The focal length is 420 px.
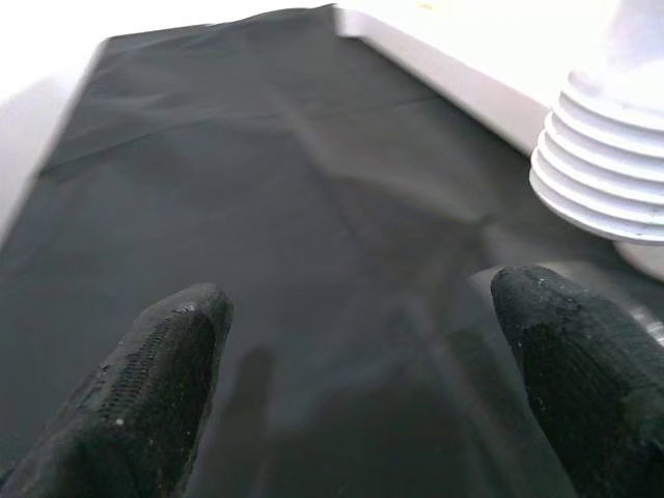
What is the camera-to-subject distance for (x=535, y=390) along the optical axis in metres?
0.080

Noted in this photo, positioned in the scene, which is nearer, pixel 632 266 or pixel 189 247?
pixel 632 266

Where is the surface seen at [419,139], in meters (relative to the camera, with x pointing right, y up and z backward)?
(0.053, 0.069, -0.268)

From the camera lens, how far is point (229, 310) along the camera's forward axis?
0.101 meters

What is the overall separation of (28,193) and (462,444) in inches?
11.51

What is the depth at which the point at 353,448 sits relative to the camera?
0.137 metres

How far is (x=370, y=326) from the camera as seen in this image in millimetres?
171

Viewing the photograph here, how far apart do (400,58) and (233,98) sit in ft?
0.473

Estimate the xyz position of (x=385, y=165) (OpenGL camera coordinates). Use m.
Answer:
(0.029, 0.049, -0.250)

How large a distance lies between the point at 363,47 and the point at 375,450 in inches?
14.57

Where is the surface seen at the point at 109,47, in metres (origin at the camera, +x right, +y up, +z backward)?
(-0.269, 0.239, -0.496)

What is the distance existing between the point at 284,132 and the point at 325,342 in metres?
0.177

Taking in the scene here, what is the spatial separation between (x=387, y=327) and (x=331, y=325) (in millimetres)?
23

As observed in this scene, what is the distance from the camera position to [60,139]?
32.2 cm

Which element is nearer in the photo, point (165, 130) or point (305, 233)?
point (305, 233)

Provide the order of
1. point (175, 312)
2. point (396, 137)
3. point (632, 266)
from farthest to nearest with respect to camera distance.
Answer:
point (396, 137)
point (632, 266)
point (175, 312)

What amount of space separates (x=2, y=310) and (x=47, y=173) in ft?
0.421

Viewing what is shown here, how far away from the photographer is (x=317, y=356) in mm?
163

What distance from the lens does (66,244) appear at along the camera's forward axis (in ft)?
0.746

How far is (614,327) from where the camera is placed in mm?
67

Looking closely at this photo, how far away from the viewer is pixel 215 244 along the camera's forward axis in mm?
214

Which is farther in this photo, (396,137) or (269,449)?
(396,137)

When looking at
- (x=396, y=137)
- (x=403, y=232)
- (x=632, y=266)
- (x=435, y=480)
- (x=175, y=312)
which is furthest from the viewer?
(x=396, y=137)
